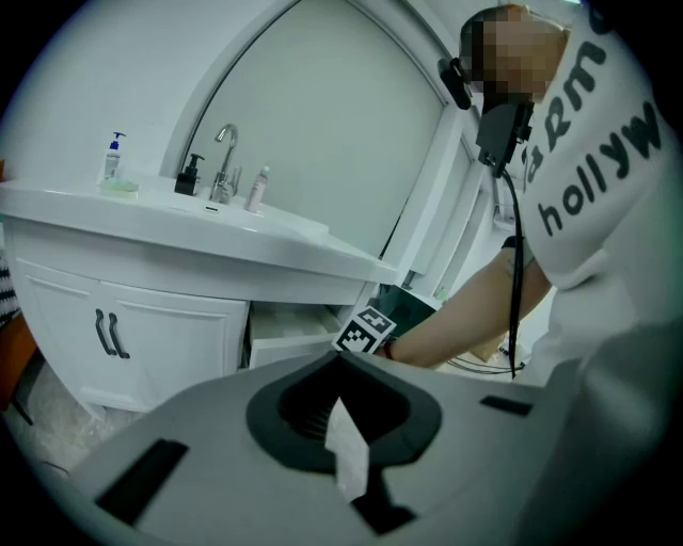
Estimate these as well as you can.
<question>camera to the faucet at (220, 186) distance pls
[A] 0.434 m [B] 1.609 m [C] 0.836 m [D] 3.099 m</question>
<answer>A</answer>
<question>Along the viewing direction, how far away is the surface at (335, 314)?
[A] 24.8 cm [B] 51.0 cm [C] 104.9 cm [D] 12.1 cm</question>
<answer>B</answer>
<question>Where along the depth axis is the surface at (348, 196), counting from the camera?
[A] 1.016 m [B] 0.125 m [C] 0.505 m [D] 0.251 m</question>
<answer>A</answer>
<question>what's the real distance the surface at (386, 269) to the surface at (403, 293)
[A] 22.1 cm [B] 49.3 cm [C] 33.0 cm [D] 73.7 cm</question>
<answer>B</answer>
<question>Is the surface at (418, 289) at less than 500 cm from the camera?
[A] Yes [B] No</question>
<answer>A</answer>
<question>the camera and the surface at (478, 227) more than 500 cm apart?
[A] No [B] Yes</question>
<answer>A</answer>
